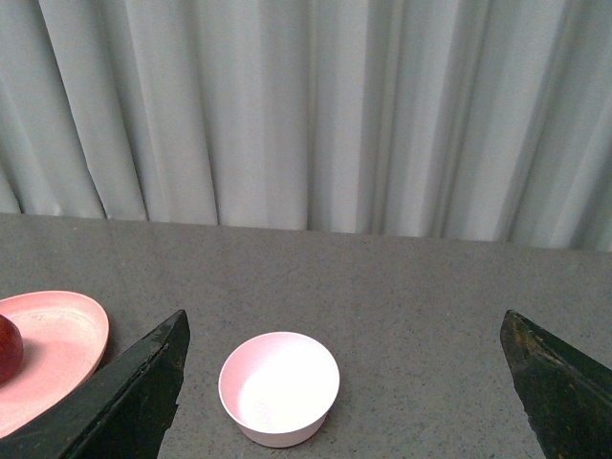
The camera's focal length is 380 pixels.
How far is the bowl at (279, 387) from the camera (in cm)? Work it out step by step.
Actual size ~ 12.1 cm
Edges: (248, 438), (304, 336)
Apparent size = sqrt((304 - 248)**2 + (438 - 336)**2) = 116 px
Depth = focal length * actual size / apparent size = 380 * 12.1 / 116 = 39.6 cm
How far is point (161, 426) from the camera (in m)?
0.085
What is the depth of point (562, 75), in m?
0.589
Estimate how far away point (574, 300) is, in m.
0.554
